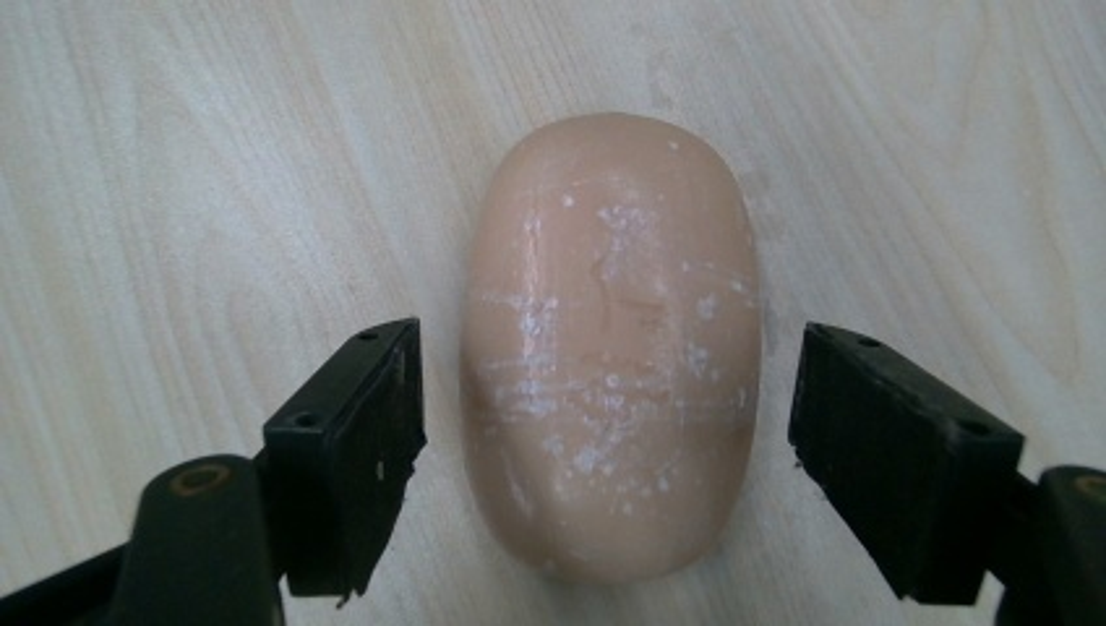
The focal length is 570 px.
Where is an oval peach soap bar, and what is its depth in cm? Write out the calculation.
Pixel: (611, 329)
Endpoints: (611, 116), (611, 580)
Apparent size = 580 - 116 = 464 px
Actual size ~ 8.8 cm
Distance = focal length * actual size / apparent size = 570 * 8.8 / 464 = 10.8 cm
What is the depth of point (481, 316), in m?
0.106
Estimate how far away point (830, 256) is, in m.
0.130
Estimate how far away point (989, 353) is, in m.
0.130
